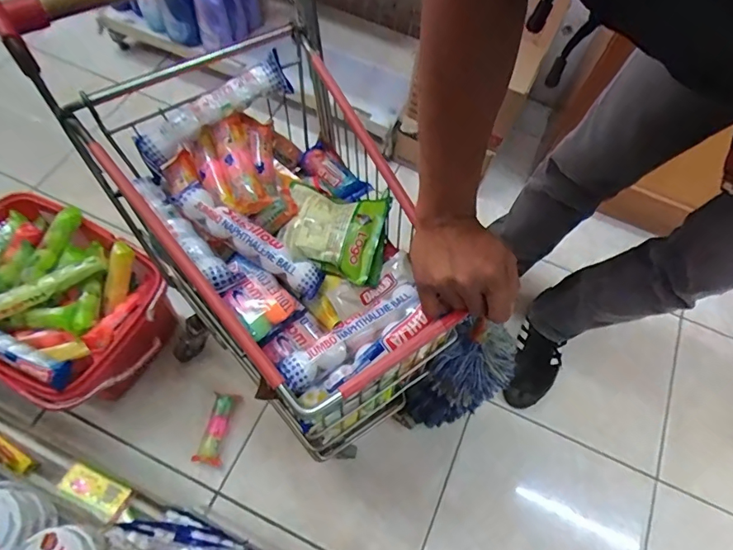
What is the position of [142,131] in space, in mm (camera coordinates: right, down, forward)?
(-269, -172, 557)

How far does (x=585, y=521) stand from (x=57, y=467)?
962mm

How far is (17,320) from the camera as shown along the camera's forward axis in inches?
32.32

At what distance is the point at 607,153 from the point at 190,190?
55.7cm

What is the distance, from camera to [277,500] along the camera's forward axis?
35.42 inches

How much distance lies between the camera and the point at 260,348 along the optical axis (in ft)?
1.67

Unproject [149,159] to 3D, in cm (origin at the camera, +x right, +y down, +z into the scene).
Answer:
(-26.8, -14.3, 57.5)

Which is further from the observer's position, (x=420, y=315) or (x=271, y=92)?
(x=271, y=92)

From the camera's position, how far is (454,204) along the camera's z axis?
463mm

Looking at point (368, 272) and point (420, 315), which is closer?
point (420, 315)

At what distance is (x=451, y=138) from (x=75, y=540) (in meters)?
0.56

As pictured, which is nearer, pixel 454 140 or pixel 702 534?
pixel 454 140

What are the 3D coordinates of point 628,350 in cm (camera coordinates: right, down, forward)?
(59.1, 17.0, 104.7)

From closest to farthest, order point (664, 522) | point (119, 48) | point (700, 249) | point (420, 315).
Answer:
point (420, 315), point (700, 249), point (664, 522), point (119, 48)

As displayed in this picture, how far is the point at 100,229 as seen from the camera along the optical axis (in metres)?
0.93

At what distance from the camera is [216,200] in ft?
1.84

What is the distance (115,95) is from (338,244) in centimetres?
31.0

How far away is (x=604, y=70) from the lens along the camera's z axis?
95.2 centimetres

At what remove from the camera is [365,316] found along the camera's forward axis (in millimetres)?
522

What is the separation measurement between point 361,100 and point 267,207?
868 mm

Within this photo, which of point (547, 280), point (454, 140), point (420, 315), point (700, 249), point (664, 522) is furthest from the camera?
point (547, 280)

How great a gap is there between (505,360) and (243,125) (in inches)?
18.05

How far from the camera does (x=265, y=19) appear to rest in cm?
131.5
